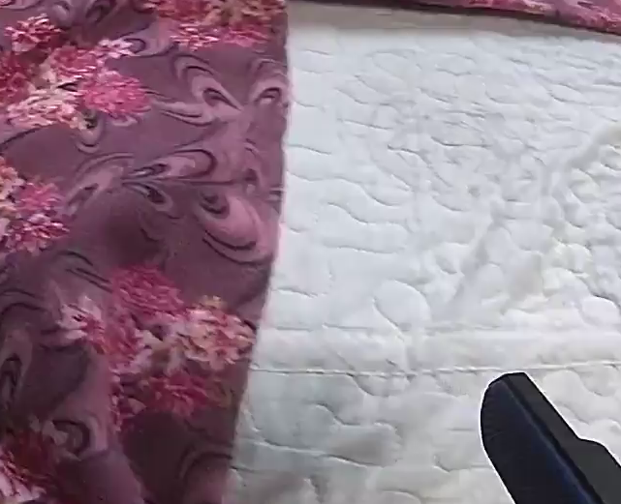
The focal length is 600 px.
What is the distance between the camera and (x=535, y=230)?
0.234 meters

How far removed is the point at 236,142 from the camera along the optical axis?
0.206 m

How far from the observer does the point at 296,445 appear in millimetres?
184

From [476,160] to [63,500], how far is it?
0.669 ft

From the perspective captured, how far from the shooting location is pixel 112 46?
0.218 m

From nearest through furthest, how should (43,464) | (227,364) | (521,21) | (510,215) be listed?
(43,464), (227,364), (510,215), (521,21)

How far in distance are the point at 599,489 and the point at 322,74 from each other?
0.222 meters

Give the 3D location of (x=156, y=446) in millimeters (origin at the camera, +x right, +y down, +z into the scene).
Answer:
(-42, 56, 159)

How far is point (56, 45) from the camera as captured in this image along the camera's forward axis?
214 mm

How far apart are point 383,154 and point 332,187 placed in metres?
0.029

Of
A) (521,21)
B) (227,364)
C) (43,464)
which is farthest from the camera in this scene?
(521,21)

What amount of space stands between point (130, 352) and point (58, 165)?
2.72 inches

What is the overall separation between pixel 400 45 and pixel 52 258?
0.654ft

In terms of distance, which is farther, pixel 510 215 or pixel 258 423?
pixel 510 215

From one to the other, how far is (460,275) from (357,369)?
0.055m

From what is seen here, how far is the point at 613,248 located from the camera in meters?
0.237

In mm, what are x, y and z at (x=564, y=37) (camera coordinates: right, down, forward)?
(156, -124, 319)

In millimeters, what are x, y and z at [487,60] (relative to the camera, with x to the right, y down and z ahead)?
(94, -97, 288)

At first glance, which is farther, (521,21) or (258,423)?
(521,21)

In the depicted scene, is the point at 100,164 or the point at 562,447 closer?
the point at 562,447

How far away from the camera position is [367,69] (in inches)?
10.59

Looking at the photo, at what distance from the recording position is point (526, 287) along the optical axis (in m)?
0.220

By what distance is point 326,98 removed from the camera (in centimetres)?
25.4
